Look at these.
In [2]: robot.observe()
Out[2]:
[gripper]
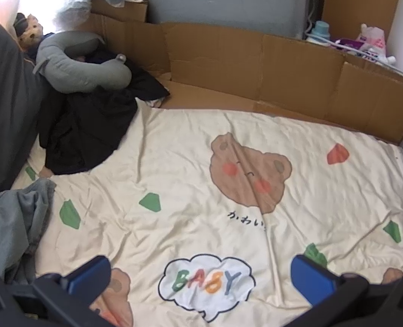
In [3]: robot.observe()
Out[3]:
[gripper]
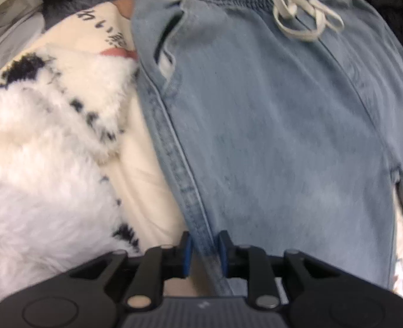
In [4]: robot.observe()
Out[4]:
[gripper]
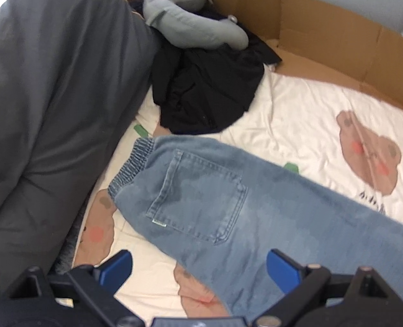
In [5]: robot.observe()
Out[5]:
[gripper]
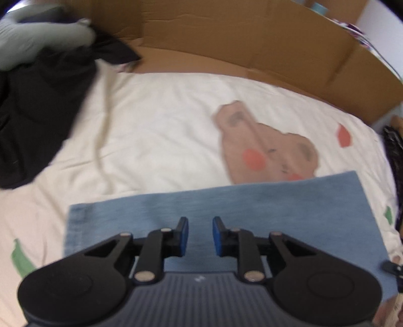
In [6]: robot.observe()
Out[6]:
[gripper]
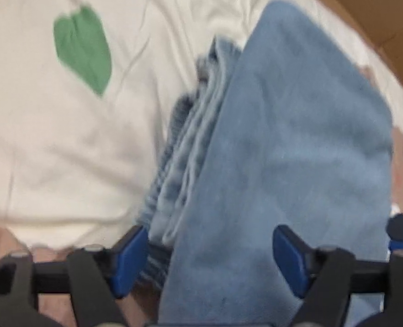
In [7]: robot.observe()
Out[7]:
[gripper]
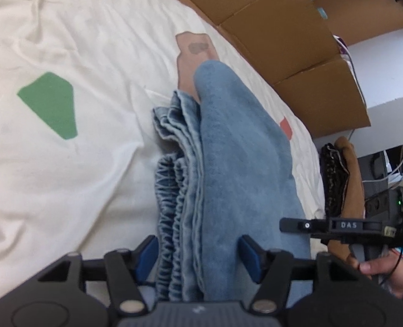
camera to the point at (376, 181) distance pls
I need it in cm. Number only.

86.7

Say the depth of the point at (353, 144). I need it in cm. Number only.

60.0

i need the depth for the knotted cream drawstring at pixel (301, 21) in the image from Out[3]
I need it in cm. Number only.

20.8

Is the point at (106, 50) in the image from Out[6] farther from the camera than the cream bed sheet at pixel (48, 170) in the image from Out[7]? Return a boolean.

true

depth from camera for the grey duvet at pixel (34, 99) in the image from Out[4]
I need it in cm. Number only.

36.8

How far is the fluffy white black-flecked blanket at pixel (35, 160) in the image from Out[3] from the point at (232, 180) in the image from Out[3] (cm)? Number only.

14.0

